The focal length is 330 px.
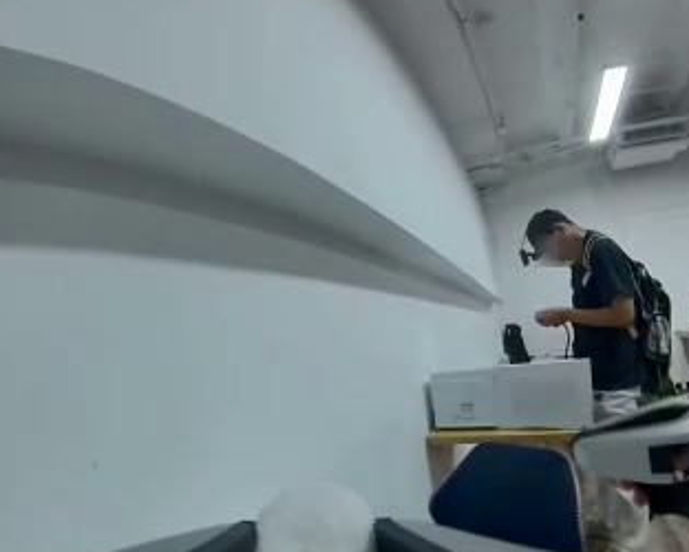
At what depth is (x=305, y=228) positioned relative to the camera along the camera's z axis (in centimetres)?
86.7

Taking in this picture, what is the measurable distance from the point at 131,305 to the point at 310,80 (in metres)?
0.642

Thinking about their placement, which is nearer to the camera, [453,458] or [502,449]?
[502,449]

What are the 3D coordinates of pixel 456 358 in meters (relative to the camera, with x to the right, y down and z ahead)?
(0.696, 0.487, 1.985)

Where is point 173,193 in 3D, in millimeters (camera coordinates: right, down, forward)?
(-283, -152, 534)

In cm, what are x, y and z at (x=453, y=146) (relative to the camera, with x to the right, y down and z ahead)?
(109.9, -132.5, 339.9)

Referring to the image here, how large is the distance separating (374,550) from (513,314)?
483.2cm

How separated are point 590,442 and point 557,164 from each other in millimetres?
5188

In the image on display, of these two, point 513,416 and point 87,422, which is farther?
point 513,416

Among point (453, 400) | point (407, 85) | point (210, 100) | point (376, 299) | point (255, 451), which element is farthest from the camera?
point (407, 85)

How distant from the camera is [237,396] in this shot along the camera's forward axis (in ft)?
1.731

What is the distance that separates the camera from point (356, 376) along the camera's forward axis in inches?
35.46

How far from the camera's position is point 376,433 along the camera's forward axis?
36.35 inches

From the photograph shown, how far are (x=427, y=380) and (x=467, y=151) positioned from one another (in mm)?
3088

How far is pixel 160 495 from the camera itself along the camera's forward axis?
347 mm

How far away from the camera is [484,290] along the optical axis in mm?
2779

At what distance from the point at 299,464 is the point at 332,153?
0.668m

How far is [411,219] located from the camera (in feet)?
3.775

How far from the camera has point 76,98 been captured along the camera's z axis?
0.313 m

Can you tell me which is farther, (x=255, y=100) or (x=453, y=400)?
(x=453, y=400)

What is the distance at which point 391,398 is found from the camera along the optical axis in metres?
1.072

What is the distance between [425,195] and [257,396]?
114.7cm

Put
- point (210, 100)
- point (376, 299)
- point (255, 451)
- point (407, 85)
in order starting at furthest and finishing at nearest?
1. point (407, 85)
2. point (376, 299)
3. point (255, 451)
4. point (210, 100)
